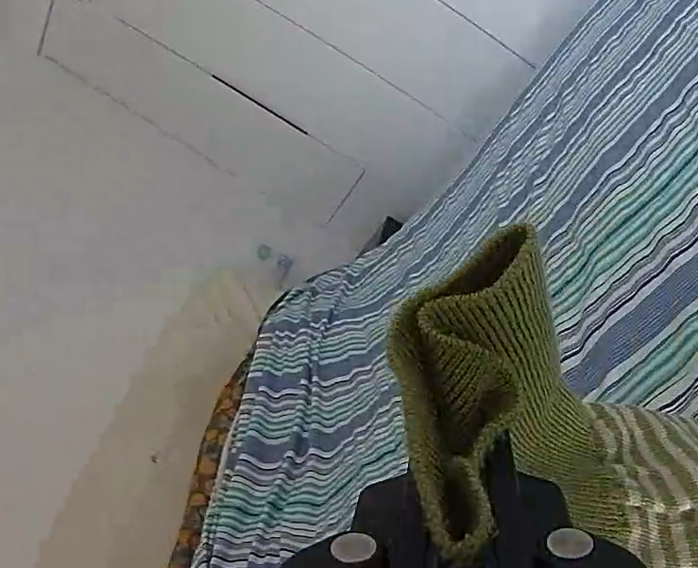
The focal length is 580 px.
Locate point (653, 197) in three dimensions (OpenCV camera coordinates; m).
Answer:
(0.355, -0.103, 0.612)

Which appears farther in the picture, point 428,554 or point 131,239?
point 131,239

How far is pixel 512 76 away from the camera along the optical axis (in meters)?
2.056

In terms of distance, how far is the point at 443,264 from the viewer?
125.1cm

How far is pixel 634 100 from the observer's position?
0.782 m

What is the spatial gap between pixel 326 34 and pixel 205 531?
1787 mm

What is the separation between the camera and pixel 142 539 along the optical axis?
4.113ft

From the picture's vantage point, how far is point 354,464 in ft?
3.578

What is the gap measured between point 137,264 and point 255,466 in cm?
110.4

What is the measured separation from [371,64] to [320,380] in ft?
4.386

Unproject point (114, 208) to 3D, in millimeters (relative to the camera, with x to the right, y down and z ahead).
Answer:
(-947, -293, 2185)

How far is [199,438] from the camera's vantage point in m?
1.483

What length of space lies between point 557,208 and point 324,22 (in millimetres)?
1591

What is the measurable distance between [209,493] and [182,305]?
718mm

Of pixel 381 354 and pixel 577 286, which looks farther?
pixel 381 354

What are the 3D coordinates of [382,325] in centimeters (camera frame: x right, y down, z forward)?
(8.0, 10.1, 141.8)

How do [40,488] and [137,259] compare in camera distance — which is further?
[137,259]

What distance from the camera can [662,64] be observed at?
2.445 ft

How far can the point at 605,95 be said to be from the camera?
0.890m

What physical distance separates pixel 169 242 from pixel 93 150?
59.6 cm

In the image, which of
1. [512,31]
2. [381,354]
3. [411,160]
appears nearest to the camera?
[381,354]

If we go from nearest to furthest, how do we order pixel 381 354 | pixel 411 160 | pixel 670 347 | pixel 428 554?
1. pixel 428 554
2. pixel 670 347
3. pixel 381 354
4. pixel 411 160

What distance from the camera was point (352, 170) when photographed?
8.109 feet
